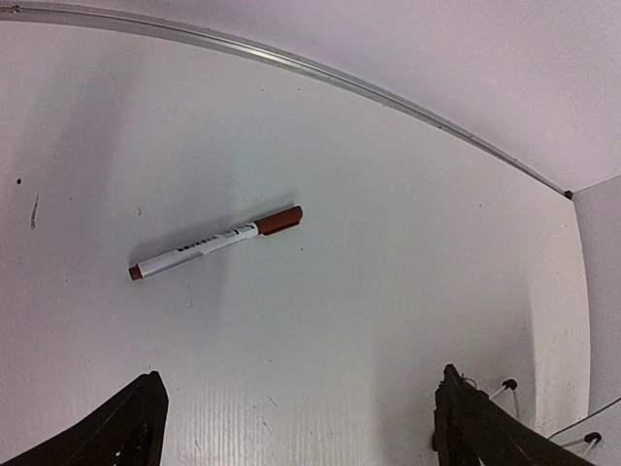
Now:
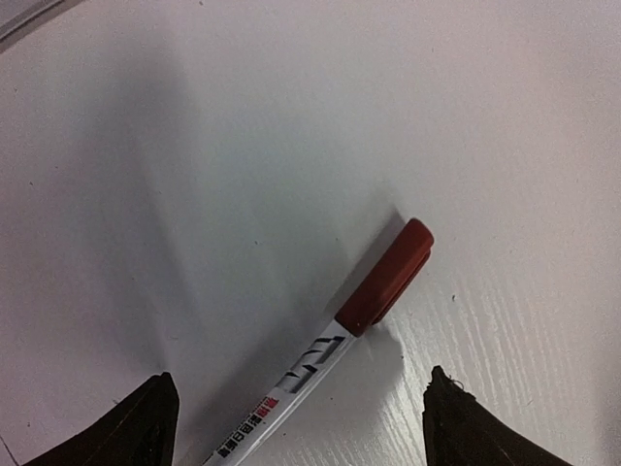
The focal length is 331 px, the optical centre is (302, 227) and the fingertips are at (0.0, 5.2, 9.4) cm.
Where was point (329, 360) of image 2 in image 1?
[245, 233]
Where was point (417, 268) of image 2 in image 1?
[291, 223]
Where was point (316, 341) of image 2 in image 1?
[243, 224]
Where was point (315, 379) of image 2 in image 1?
[237, 237]
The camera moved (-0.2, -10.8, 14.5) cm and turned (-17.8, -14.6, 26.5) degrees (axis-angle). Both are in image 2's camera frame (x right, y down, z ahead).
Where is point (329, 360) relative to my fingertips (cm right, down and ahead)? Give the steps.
Same point in image 1: (245, 233)
Lens distortion: small
Without the rotation = (245, 233) rotated by (17.8, 14.6, -26.5) degrees = (312, 137)
Disparity in y = 137 - 360 = -223 px
Pixels from centre = 137 - 227 = -90 px
Depth = (focal length * move down - pixels from centre * move ahead) / disparity = (331 * (-10.8) - (-90) * 14.5) / (-223) = (-3574.8 - (-1305)) / (-223) = -2269.8 / (-223) = 10.2 cm
Right of the camera: about 0.9 cm
Down from the camera: about 4.4 cm
From the fingertips = (right, down, depth) - fingertips = (0.9, 4.4, 10.2) - (0.0, 5.2, 9.4) = (0.9, -0.8, 0.8) cm
Between the fingers? maybe
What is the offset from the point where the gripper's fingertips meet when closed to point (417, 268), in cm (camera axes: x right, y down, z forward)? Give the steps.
Same point in image 1: (291, 223)
Lens distortion: small
Without the rotation = (291, 223) rotated by (17.8, 14.6, -26.5) degrees = (350, 104)
Disparity in y = 104 - 268 = -164 px
Pixels from centre = 104 - 227 = -123 px
Depth = (focal length * move down - pixels from centre * move ahead) / disparity = (331 * (-10.8) - (-123) * 14.5) / (-164) = (-3574.8 - (-1783.5)) / (-164) = -1791.3 / (-164) = 10.9 cm
Right of the camera: about 4.0 cm
Down from the camera: about 1.4 cm
From the fingertips = (right, down, depth) - fingertips = (4.0, 1.4, 10.9) - (0.0, 5.2, 9.4) = (4.0, -3.8, 1.5) cm
Between the fingers? no
